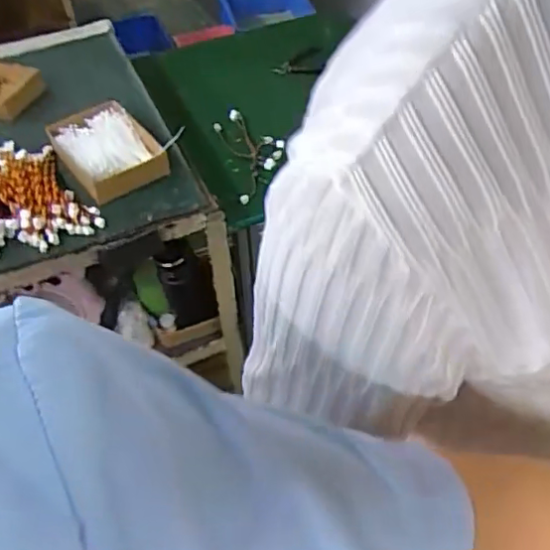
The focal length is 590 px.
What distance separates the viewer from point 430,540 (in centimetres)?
22.5

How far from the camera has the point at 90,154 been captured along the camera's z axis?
3.397 ft

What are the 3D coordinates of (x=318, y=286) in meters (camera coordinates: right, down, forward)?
(0.019, 0.005, 0.258)

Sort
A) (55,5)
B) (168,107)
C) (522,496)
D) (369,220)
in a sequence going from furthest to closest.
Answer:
1. (55,5)
2. (168,107)
3. (522,496)
4. (369,220)

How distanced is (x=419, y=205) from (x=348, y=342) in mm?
75

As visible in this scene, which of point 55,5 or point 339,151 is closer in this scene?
point 339,151

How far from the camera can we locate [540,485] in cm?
26.5

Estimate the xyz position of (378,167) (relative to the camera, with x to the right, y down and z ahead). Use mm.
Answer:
(40, -41, 226)

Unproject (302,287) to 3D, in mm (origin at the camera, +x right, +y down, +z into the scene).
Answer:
(12, 6, 264)

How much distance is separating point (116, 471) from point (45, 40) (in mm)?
1329

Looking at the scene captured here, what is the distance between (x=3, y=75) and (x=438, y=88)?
127.5 cm

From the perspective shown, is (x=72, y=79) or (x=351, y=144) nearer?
(x=351, y=144)

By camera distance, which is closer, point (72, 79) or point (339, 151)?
point (339, 151)

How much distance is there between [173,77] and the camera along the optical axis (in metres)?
1.450

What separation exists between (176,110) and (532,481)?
4.245 feet

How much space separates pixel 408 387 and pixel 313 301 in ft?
0.214

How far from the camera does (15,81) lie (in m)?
1.261

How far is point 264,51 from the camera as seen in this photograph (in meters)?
1.376

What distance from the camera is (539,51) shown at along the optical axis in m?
0.224

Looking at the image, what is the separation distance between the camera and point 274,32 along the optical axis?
4.553ft

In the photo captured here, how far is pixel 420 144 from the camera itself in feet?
0.738

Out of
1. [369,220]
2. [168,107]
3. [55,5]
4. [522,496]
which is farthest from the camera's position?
[55,5]

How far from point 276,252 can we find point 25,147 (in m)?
0.978
